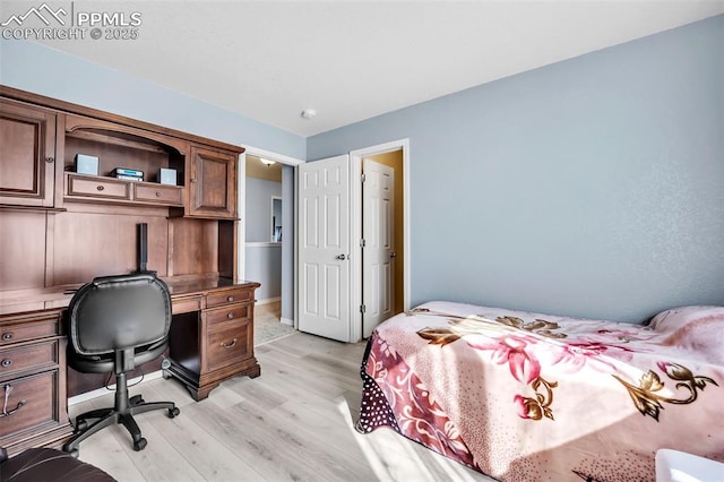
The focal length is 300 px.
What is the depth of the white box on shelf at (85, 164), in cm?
211.9
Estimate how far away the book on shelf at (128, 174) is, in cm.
227.9
